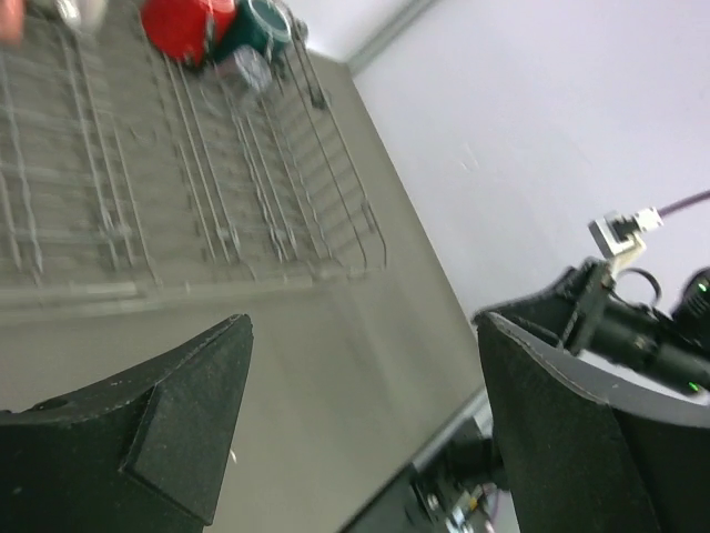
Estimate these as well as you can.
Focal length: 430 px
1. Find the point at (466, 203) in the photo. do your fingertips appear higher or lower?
lower
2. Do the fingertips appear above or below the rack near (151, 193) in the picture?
below
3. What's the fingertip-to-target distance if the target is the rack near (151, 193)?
0.369 m
